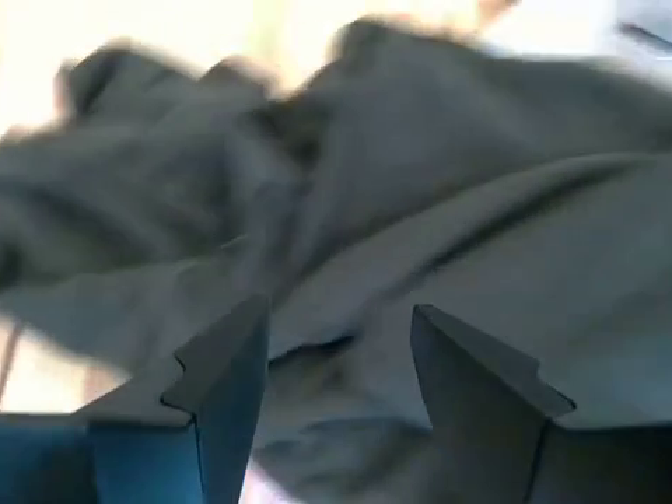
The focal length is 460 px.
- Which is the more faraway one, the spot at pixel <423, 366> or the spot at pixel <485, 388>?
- The spot at pixel <423, 366>
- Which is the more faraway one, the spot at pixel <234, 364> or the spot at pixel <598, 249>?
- The spot at pixel <598, 249>
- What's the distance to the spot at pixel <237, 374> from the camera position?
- About 7 cm
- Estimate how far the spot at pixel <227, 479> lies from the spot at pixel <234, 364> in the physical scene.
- About 2 cm
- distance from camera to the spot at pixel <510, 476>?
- About 7 cm
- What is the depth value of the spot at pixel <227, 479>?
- About 7 cm
